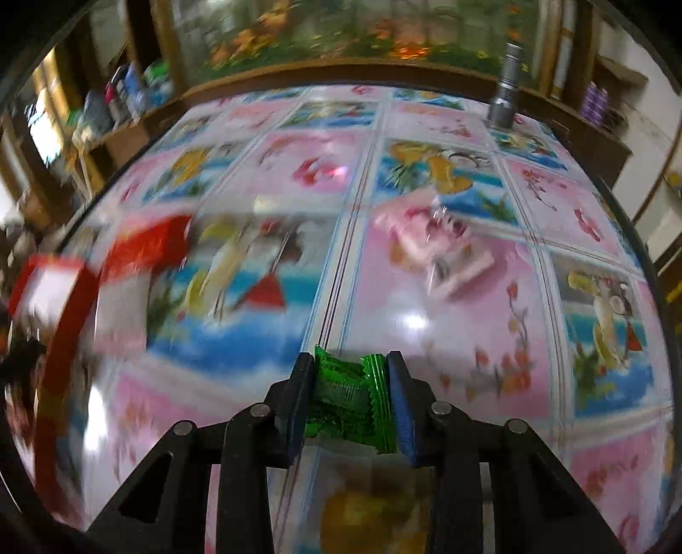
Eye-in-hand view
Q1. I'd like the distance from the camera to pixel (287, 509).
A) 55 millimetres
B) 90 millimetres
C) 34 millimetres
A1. B

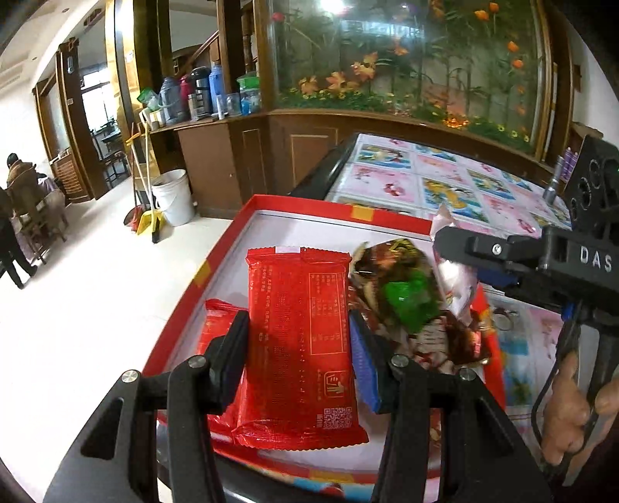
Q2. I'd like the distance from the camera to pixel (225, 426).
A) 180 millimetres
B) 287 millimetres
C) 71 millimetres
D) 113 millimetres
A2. D

